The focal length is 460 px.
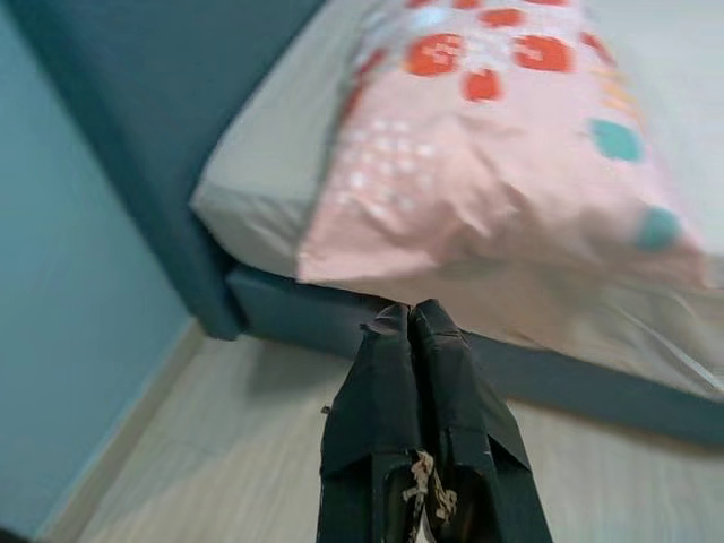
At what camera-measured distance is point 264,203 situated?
2.190 ft

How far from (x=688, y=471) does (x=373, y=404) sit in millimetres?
939

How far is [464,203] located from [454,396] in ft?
1.248

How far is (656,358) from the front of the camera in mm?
557

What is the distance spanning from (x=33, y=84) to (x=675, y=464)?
1.095 metres

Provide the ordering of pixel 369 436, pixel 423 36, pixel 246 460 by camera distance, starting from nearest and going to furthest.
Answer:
pixel 369 436
pixel 423 36
pixel 246 460

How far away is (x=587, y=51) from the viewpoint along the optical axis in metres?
0.513

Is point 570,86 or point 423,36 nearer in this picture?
point 570,86

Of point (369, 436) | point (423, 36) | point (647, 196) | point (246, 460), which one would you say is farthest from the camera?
point (246, 460)

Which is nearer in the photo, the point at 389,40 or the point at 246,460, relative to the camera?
the point at 389,40

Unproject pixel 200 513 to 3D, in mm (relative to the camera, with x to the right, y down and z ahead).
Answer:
(-266, 418, 760)

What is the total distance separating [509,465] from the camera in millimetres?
69

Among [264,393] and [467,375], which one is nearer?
[467,375]

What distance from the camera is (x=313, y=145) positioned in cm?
70.8

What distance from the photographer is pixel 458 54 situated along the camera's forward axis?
20.59 inches

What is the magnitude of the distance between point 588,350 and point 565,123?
0.988 ft

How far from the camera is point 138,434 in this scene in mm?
839

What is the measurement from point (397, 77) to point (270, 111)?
1.047ft

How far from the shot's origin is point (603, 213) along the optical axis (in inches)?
16.20

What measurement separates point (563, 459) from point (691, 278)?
47.6 centimetres

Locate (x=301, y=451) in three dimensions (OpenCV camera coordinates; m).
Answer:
(-0.105, 0.337, 0.815)

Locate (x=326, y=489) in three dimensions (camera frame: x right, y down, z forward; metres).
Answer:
(-0.005, 0.032, 0.064)

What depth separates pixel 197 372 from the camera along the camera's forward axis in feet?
3.049
